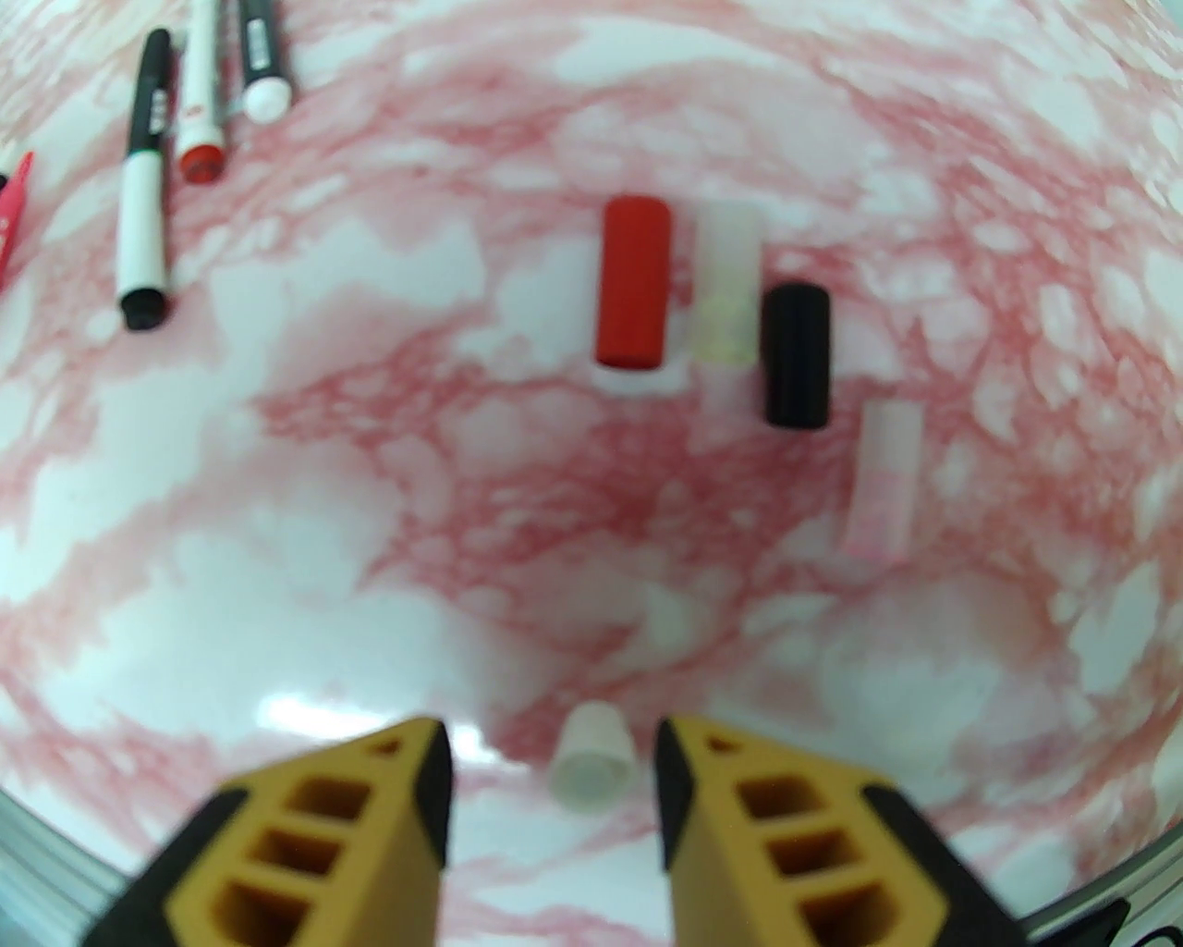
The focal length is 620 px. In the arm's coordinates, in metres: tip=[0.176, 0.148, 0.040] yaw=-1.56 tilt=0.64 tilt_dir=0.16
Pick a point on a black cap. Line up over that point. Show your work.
Black cap: pixel (795, 320)
Going straight down, the gripper lands at: (587, 690)
Offset right in the picture ≈ 0.047 m
Offset up in the picture ≈ 0.080 m
Picture right, in the arm's axes = (cos(yaw), sin(yaw)) = (cos(-1.56), sin(-1.56)) = (0.011, -1.000)
Picture up, in the arm's axes = (-sin(yaw), cos(yaw)) = (1.000, 0.011)
Move = offset right * picture right + offset up * picture up = 0.047 * (0.011, -1.000) + 0.080 * (1.000, 0.011) = (0.081, -0.046) m
Goal = tip + move = (0.176, 0.148) + (0.081, -0.046) = (0.257, 0.102) m
Distance to move = sqrt(0.081^2 + (-0.046)^2) = 0.093 m
Lined up before moving (within 0.02 m)? 0.093 >= 0.02, so no
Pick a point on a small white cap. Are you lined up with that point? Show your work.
Small white cap: pixel (269, 96)
Going straight down, the gripper lands at: (587, 690)
Offset right in the picture ≈ -0.092 m
Offset up in the picture ≈ 0.164 m
Picture right, in the arm's axes = (cos(yaw), sin(yaw)) = (cos(-1.56), sin(-1.56)) = (0.011, -1.000)
Picture up, in the arm's axes = (-sin(yaw), cos(yaw)) = (1.000, 0.011)
Move = offset right * picture right + offset up * picture up = -0.092 * (0.011, -1.000) + 0.164 * (1.000, 0.011) = (0.163, 0.094) m
Goal = tip + move = (0.176, 0.148) + (0.163, 0.094) = (0.339, 0.242) m
Distance to move = sqrt(0.163^2 + 0.094^2) = 0.188 m
Lined up (within 0.02 m)? 0.188 >= 0.02, so no
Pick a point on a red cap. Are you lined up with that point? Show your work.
Red cap: pixel (203, 163)
Going straight down, the gripper lands at: (587, 690)
Offset right in the picture ≈ -0.114 m
Offset up in the picture ≈ 0.145 m
Picture right, in the arm's axes = (cos(yaw), sin(yaw)) = (cos(-1.56), sin(-1.56)) = (0.011, -1.000)
Picture up, in the arm's axes = (-sin(yaw), cos(yaw)) = (1.000, 0.011)
Move = offset right * picture right + offset up * picture up = -0.114 * (0.011, -1.000) + 0.145 * (1.000, 0.011) = (0.144, 0.116) m
Goal = tip + move = (0.176, 0.148) + (0.144, 0.116) = (0.320, 0.264) m
Distance to move = sqrt(0.144^2 + 0.116^2) = 0.185 m
Lined up (within 0.02 m)? 0.185 >= 0.02, so no
